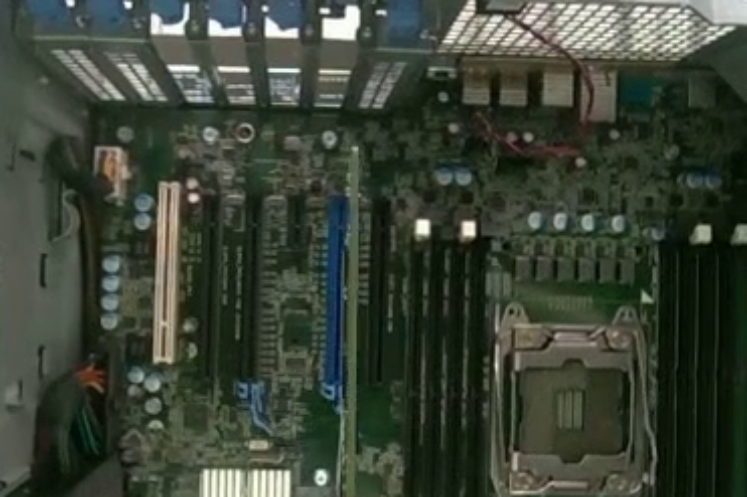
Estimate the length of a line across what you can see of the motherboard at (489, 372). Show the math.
Physical size ~ 30.9 cm
Opposite edges: (109, 368), (739, 375)
Size in the image = sqrt((739 - 109)**2 + (375 - 368)**2) = 630 px
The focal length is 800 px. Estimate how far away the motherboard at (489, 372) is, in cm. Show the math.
Distance = focal length * physical size / size in the image = 800 * 30.9 / 630 = 39.2 cm
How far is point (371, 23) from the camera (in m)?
0.284
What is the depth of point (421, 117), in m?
0.394
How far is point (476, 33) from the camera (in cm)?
32.9
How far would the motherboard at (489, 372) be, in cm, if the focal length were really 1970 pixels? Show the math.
Distance = focal length * physical size / size in the image = 1970 * 30.9 / 630 = 96.6 cm
